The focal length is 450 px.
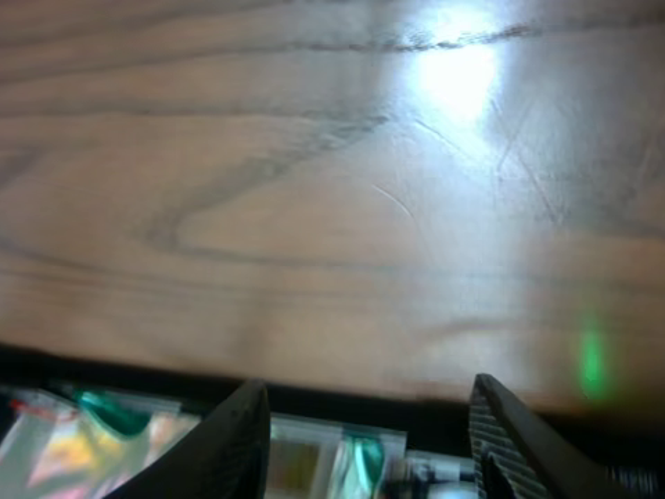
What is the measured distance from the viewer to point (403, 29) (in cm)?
7.9

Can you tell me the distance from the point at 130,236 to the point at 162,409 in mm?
215

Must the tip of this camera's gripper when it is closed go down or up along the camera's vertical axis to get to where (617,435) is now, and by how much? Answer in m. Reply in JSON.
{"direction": "down", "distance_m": 0.060}

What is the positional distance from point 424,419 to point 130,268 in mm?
174

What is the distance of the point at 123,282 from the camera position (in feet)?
0.684

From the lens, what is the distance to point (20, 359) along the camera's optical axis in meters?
0.396

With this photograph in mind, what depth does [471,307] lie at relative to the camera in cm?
15.2

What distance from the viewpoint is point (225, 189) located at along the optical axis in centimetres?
13.2

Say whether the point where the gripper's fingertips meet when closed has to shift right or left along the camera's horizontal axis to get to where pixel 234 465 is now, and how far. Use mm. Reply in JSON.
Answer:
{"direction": "left", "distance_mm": 23}

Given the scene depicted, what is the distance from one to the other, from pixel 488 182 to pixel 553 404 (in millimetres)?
155

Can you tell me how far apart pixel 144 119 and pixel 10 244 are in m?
0.131

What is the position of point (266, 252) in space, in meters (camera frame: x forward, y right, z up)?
(0.156, -0.022, -0.001)

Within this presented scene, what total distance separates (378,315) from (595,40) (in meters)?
0.122

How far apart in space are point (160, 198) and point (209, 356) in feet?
0.509

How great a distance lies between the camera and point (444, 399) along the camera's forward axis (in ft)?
0.788

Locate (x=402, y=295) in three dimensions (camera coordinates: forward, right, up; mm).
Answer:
(157, 25, -16)

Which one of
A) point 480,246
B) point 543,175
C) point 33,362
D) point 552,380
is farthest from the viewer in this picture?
point 33,362

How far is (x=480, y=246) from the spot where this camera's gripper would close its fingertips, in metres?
0.057

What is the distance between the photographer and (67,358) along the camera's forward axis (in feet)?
1.220

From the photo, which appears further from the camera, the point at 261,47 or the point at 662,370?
the point at 662,370

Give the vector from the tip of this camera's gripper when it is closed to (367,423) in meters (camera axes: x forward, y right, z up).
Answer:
(0.169, 0.014, -0.068)

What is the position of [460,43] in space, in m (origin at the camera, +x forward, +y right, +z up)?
(0.078, 0.023, 0.037)

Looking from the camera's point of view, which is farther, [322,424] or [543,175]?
[322,424]

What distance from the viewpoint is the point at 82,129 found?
0.410ft

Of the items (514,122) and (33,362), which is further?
(33,362)

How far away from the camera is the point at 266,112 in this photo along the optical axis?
0.104m

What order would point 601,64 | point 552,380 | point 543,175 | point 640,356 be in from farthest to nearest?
point 552,380 > point 640,356 > point 543,175 > point 601,64
